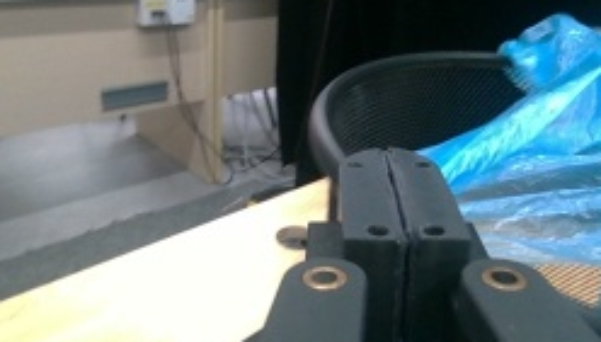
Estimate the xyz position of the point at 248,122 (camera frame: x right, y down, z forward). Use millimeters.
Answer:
(-229, -218, 2379)

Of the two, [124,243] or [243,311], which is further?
[124,243]

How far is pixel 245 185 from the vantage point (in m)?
1.954

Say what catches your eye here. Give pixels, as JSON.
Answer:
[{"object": "basket", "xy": [398, 98]}]

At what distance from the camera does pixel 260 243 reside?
58.3cm

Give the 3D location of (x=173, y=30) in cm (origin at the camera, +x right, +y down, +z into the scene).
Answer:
(-38.5, -42.9, 162.4)

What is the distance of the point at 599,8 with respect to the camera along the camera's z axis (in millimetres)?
1152

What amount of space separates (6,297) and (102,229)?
13.64 inches

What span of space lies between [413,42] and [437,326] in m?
1.572

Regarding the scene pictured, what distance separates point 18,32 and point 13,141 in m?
0.912

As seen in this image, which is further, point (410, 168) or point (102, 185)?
point (102, 185)

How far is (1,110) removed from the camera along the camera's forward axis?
1414 mm

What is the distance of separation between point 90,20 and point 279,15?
20.68 inches

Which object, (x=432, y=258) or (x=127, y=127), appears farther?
(x=127, y=127)

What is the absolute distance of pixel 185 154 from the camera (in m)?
2.017

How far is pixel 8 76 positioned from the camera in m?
1.389

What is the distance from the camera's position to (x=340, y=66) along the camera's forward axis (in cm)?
167.0

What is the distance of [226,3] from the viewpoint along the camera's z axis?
1.701 m
